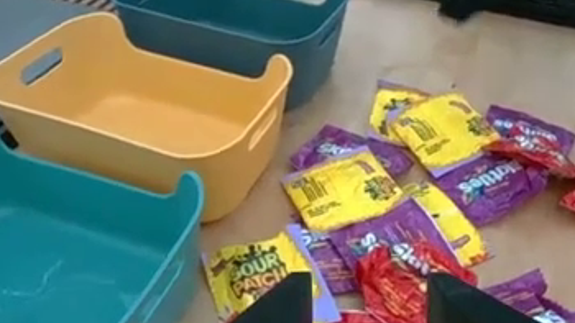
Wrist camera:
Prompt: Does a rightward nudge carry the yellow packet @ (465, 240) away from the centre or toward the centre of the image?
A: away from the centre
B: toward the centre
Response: A: away from the centre

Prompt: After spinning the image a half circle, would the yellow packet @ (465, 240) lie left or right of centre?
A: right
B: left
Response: B: left

